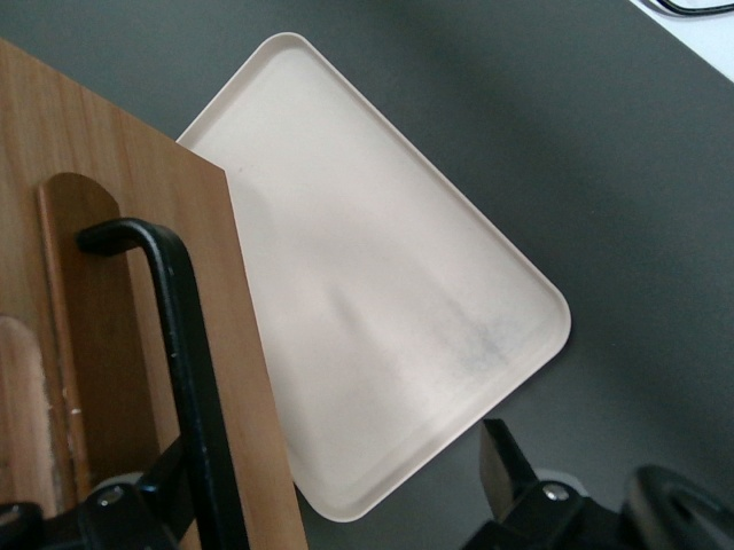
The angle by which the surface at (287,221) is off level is 1 degree.
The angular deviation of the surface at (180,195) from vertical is 1 degree.
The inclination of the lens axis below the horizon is 72 degrees.
